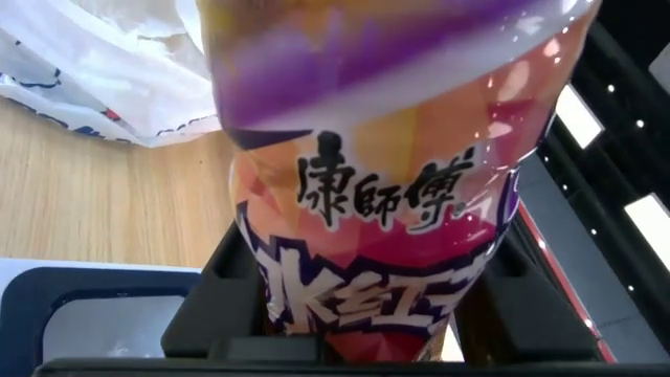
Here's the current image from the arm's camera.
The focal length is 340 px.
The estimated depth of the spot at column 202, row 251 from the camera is 0.263m.
